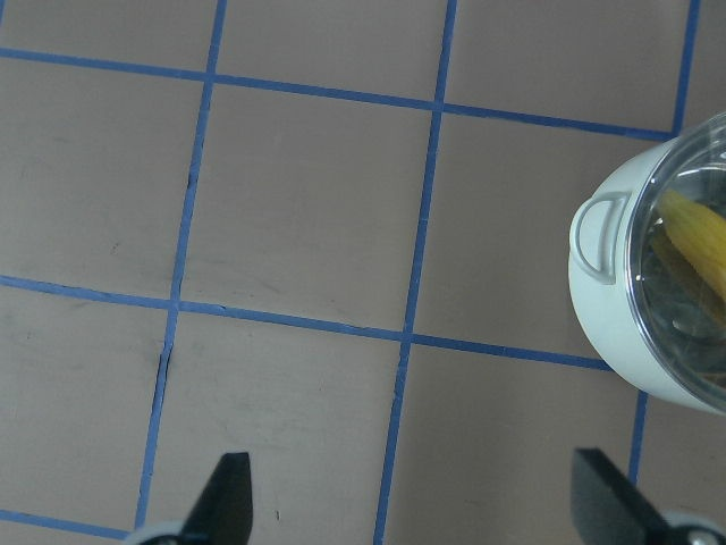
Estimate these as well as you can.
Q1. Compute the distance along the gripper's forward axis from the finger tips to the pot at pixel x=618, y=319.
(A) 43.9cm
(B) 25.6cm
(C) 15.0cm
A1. (B) 25.6cm

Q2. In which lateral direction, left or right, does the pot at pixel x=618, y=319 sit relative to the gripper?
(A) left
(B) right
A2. (B) right

